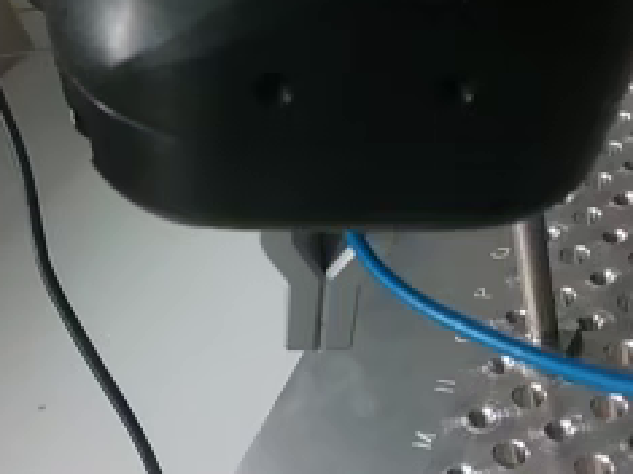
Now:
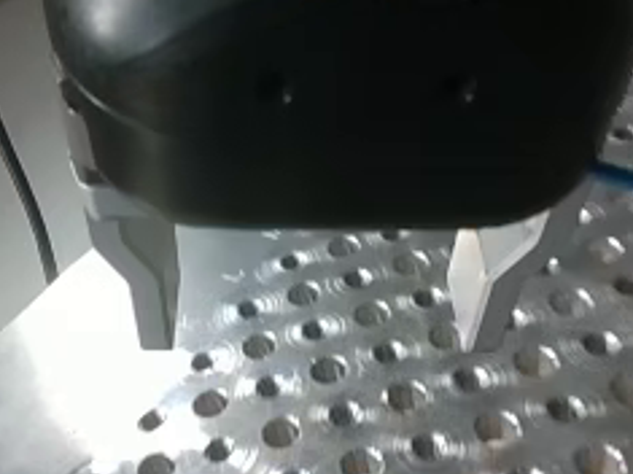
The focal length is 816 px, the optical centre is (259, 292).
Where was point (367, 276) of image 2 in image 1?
out of view
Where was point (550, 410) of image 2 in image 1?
out of view
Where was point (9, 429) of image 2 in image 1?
out of view
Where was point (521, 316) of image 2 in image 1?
out of view
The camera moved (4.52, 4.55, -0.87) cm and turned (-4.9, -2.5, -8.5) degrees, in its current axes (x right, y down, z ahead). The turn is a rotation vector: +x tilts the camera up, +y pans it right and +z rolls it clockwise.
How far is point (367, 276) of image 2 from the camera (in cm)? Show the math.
Same point in image 1: out of view, so can't triangulate
Depth by eye ≈ 20.9 cm
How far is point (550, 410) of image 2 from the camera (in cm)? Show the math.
Same point in image 1: out of view, so can't triangulate
Depth by eye ≈ 16.6 cm
